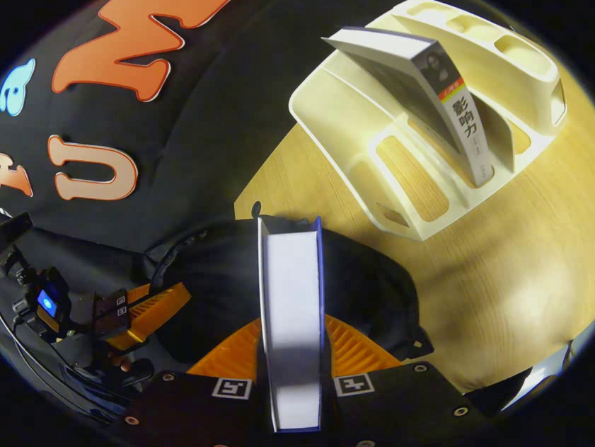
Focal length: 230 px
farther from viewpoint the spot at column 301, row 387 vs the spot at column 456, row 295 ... The spot at column 456, row 295
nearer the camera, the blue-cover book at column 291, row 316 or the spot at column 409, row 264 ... The blue-cover book at column 291, row 316
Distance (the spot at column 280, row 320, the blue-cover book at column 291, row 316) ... 7 mm
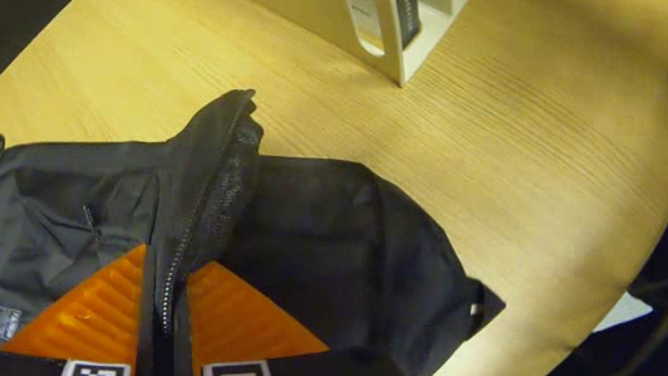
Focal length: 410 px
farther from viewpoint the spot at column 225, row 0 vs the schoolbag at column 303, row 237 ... The spot at column 225, row 0
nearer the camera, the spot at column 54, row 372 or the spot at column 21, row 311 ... The spot at column 54, row 372
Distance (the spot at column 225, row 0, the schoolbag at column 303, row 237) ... 308 mm
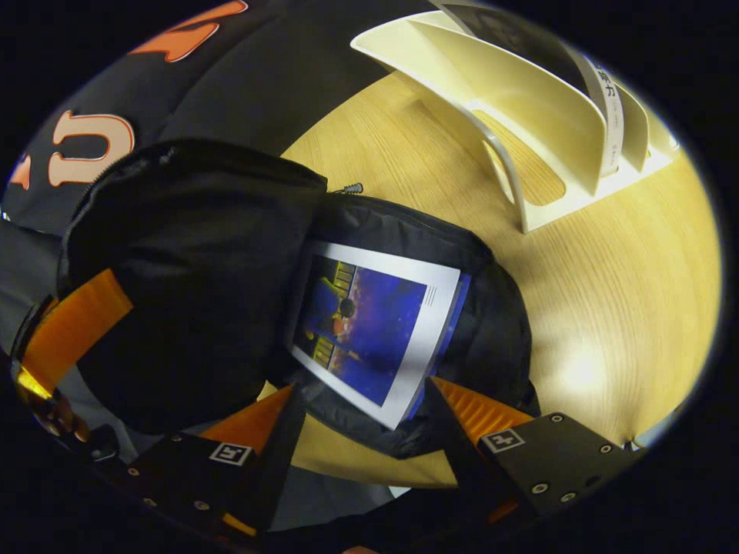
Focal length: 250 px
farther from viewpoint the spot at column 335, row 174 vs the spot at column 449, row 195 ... The spot at column 335, row 174
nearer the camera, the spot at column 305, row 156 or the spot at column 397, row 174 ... The spot at column 397, row 174
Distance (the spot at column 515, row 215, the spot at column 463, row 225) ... 59 mm
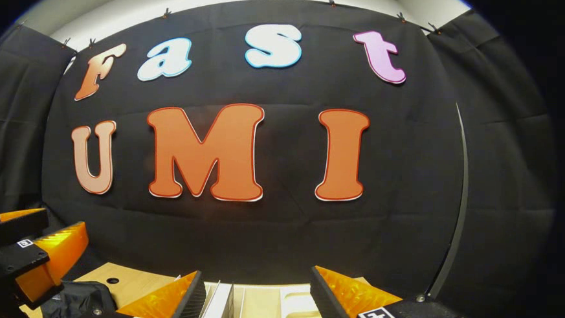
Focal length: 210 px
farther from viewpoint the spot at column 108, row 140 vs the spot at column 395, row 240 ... The spot at column 395, row 240
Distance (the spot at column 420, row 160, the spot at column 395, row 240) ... 348 mm
